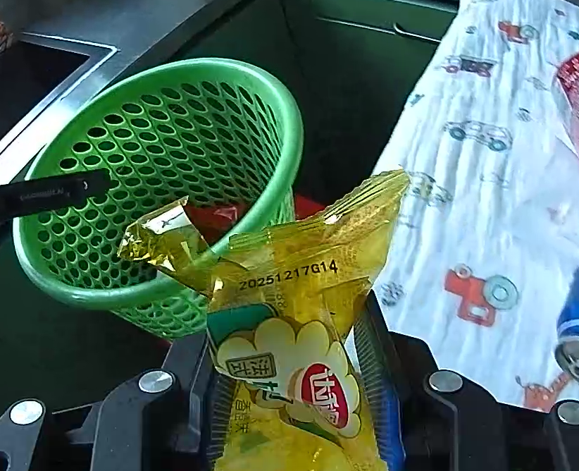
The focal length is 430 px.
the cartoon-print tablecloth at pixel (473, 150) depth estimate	11.4in
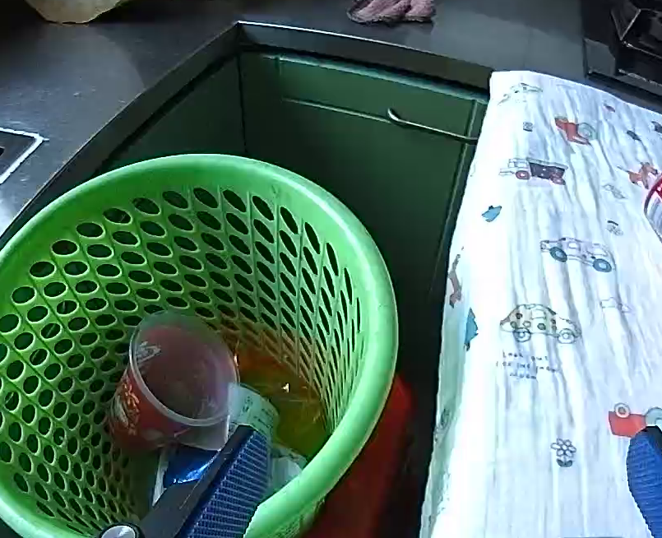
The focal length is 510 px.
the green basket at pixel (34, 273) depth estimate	12.3in
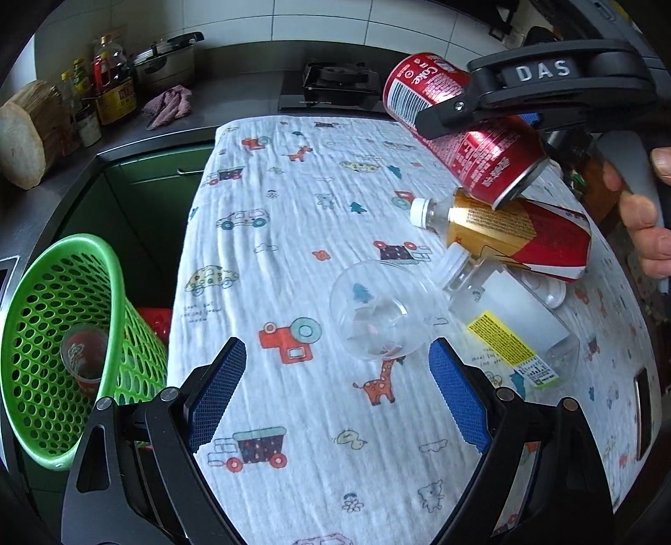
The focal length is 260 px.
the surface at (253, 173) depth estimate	11.2in
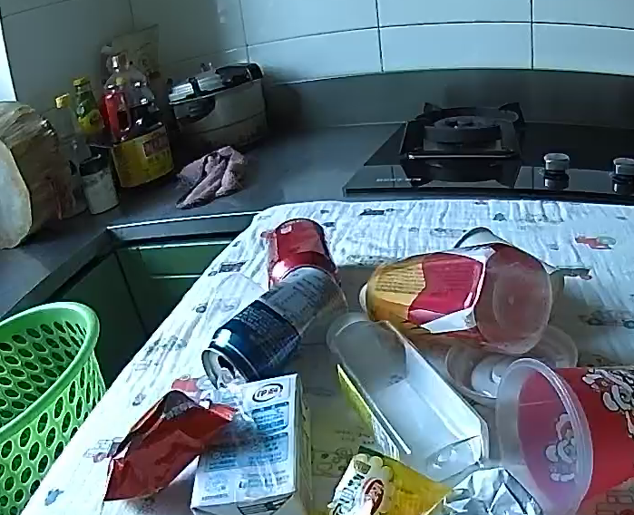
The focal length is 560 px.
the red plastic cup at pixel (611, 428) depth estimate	9.3in
